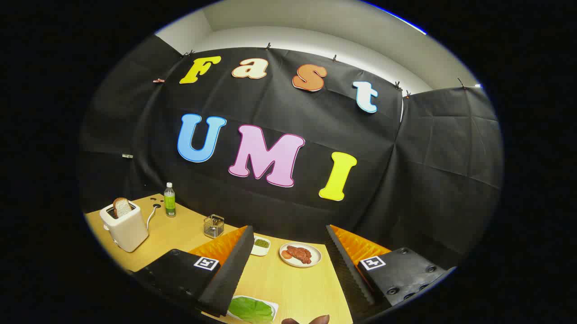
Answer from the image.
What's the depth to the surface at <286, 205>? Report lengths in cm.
76.8 cm
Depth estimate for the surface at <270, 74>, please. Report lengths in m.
0.704 m
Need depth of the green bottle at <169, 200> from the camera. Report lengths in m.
0.535 m
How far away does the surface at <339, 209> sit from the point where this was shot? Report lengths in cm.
80.1 cm
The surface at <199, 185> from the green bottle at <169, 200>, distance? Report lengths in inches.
8.8 in
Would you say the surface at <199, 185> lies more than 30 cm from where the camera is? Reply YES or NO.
YES
